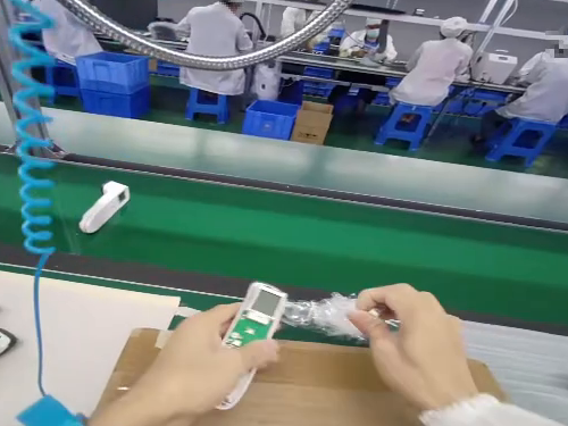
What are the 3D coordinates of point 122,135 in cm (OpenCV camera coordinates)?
(-45.3, -28.6, 97.2)

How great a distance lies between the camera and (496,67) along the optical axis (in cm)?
332.0

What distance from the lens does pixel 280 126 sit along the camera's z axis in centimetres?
306.3

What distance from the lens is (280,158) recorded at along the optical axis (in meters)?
1.444

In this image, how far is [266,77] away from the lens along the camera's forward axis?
3.257 metres

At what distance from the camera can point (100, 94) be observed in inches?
113.44

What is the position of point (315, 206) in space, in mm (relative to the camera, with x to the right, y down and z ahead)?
(48, -12, 589)

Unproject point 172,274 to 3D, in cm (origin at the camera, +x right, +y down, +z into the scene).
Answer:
(-13.0, 9.4, 39.5)

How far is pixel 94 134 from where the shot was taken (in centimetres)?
92.6

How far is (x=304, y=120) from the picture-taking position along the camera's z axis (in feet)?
10.453

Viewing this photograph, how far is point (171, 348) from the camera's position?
22.5cm

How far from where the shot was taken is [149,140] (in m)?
1.044
